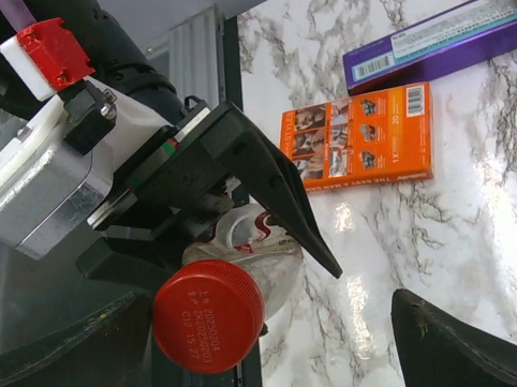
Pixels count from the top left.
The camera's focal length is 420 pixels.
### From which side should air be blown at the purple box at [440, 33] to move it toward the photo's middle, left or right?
right

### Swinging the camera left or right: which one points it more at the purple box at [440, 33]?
right

